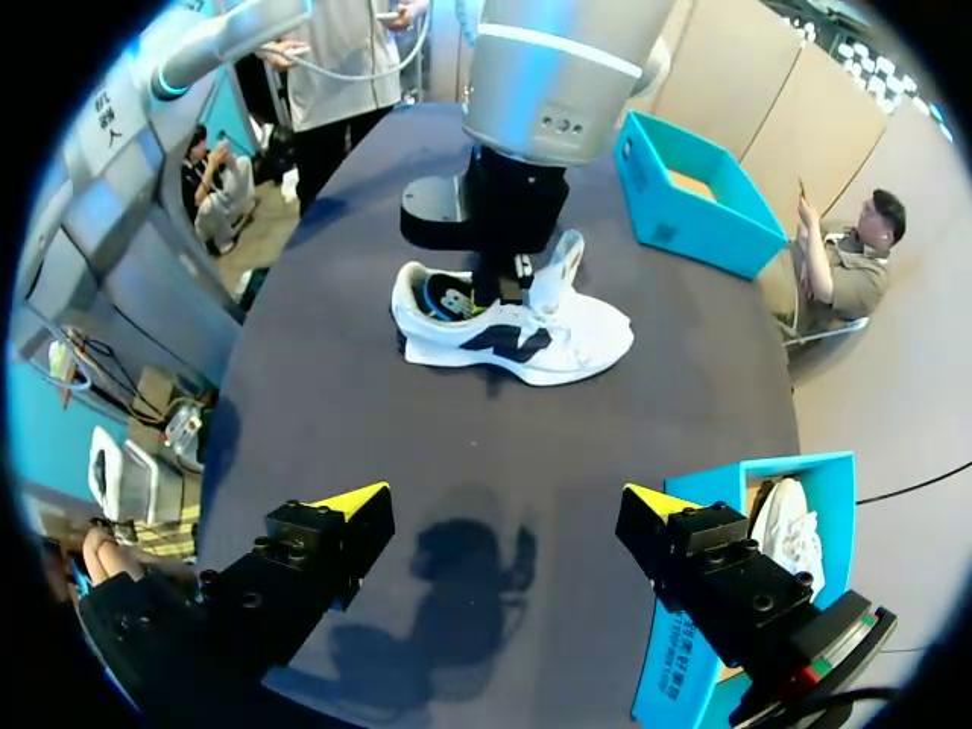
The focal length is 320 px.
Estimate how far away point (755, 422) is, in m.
0.402
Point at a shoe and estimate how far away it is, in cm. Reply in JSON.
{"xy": [558, 337], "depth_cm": 34.9}
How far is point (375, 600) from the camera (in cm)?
27.4
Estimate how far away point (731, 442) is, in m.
0.385
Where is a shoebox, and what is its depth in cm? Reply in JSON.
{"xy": [696, 208], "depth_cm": 41.2}
